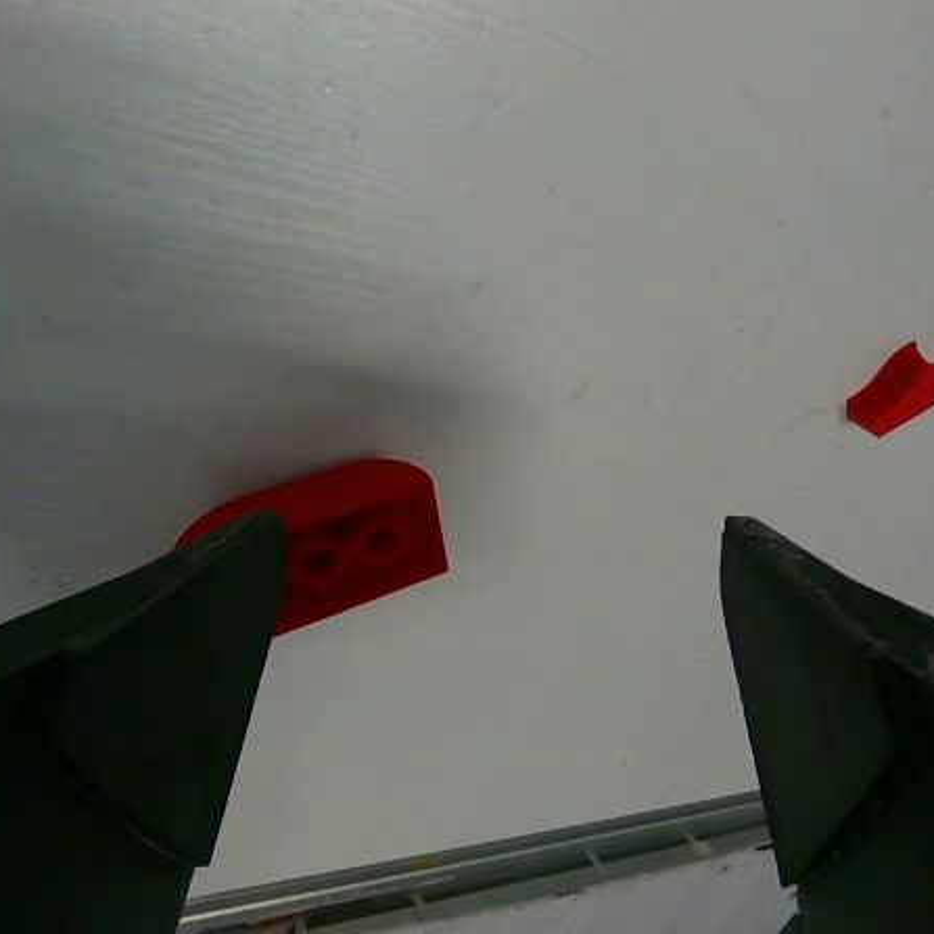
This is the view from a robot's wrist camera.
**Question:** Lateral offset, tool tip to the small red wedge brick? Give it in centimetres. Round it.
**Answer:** 14 cm to the right

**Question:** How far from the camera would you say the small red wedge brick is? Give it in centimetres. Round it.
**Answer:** around 29 cm

